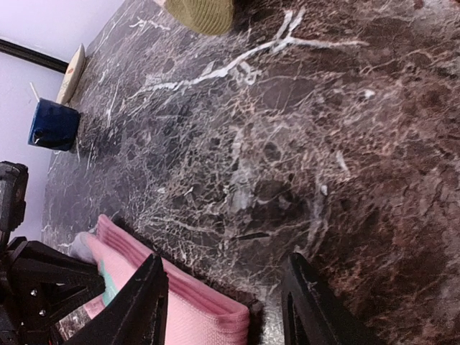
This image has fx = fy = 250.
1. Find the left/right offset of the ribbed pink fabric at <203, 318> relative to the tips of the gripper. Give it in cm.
Left by 1.1 centimeters
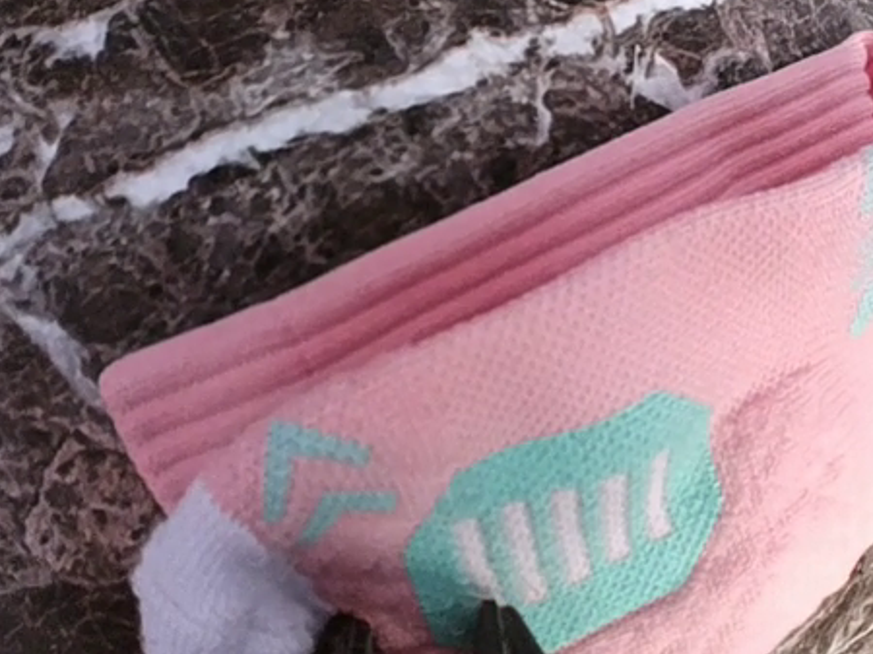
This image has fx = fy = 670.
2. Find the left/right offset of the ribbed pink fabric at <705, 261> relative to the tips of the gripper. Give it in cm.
Right by 3.6 centimeters
